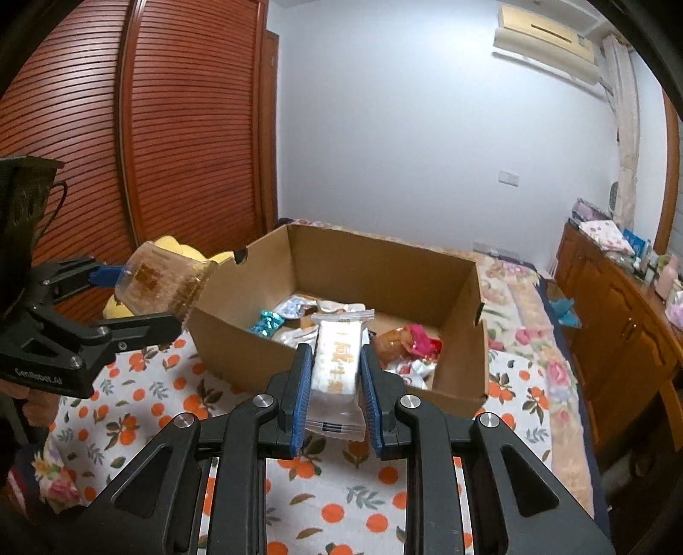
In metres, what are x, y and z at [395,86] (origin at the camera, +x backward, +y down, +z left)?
(-1.510, -1.453, -0.451)

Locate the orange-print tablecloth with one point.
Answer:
[341,512]

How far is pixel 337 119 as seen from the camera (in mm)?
1805

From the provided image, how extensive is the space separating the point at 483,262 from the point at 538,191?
996 mm

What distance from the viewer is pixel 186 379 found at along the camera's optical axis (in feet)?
0.950

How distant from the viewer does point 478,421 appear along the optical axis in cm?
6.2

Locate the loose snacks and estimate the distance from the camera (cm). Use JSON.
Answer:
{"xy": [401, 341], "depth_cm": 32.2}

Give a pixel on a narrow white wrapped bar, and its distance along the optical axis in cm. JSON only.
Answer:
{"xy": [337, 367], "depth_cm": 10.7}

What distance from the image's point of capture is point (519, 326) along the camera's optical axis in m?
0.785

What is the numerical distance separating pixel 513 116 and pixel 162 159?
211.9 centimetres

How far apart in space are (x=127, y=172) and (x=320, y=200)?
176.3 cm

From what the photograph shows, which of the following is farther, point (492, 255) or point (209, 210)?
point (492, 255)

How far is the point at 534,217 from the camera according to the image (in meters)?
1.571

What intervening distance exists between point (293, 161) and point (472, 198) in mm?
1521

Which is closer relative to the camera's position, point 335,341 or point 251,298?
point 335,341

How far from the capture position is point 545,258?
5.464ft

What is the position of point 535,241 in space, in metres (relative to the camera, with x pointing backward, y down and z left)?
(-1.650, -0.329, -1.621)

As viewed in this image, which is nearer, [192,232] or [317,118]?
[192,232]

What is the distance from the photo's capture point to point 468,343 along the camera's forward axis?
0.238m

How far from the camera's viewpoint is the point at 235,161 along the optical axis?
105.1 cm
